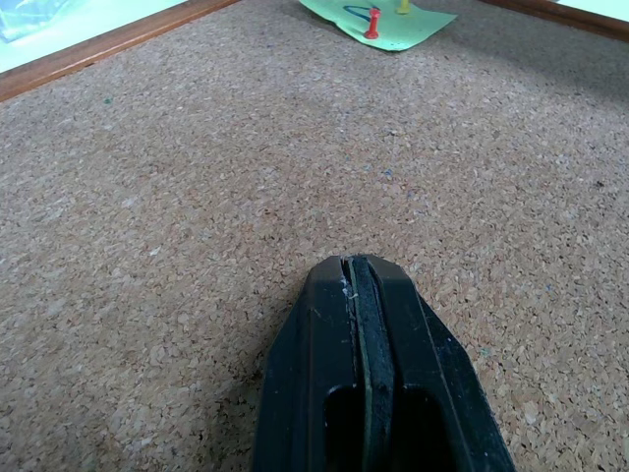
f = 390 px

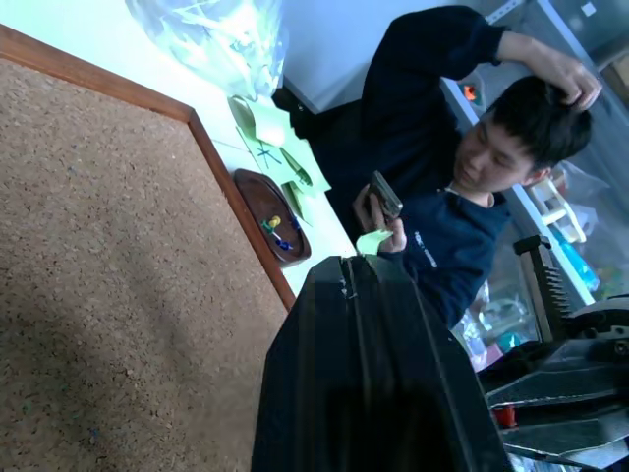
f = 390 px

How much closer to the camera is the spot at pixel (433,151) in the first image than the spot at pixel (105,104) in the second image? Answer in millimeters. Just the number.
69
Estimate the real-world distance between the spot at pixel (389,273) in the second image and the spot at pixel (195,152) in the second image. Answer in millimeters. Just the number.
232
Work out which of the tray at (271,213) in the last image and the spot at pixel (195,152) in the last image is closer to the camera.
spot at pixel (195,152) in the last image
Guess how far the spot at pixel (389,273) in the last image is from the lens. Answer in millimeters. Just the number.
77
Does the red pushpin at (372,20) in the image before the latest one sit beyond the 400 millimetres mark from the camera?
Nope
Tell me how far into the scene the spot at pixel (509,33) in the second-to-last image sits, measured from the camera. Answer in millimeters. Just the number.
197
